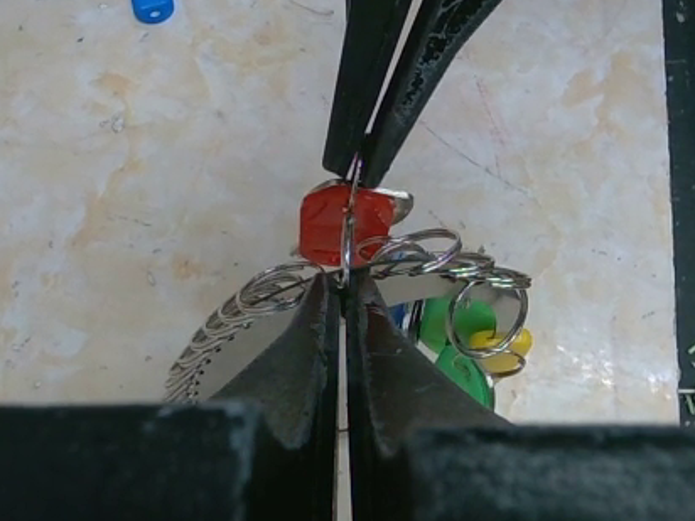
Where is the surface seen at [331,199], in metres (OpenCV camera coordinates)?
(-0.004, -0.014, 0.146)

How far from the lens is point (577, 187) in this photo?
0.993 feet

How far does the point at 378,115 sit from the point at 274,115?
0.202 metres

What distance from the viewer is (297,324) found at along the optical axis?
11.5 cm

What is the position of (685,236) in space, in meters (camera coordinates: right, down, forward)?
(0.159, -0.011, 0.309)

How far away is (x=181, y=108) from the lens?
0.320 metres

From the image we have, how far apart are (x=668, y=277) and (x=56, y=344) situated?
0.258 metres

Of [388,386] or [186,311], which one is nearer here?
[388,386]

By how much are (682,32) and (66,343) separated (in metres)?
0.356

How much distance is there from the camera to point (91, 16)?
0.346 m

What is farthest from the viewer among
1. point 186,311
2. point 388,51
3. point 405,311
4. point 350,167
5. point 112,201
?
point 112,201

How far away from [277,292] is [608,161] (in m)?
0.217

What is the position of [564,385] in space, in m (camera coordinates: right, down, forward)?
(0.085, 0.049, 0.264)

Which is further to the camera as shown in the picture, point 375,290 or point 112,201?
point 112,201

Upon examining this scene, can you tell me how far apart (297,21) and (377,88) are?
24.8 cm

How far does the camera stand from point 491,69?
332mm

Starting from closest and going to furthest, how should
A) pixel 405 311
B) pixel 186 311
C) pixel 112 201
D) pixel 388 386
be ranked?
pixel 388 386 < pixel 405 311 < pixel 186 311 < pixel 112 201

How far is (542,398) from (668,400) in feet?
0.163

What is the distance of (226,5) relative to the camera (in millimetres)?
350

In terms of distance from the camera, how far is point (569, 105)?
0.323 meters

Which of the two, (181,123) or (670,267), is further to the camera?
(181,123)

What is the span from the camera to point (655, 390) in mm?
264

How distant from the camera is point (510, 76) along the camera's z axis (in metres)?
0.330
